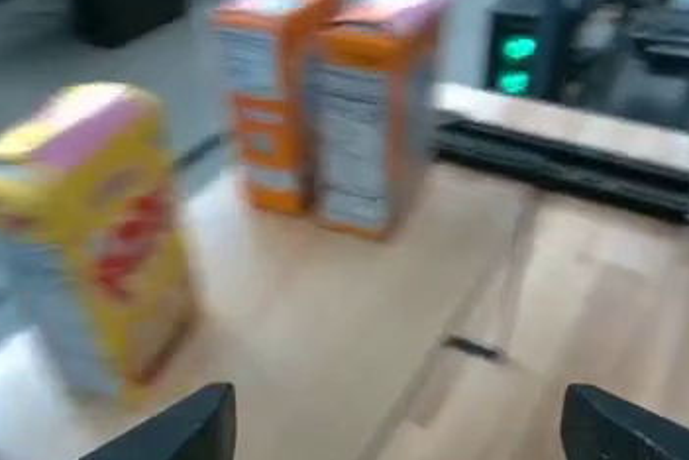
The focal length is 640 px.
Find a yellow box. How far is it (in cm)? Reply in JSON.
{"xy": [67, 187], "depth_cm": 22.4}
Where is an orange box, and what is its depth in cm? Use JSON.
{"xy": [381, 40], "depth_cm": 29.8}
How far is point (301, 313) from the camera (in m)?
0.337
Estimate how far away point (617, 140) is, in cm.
72.8
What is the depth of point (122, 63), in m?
3.062
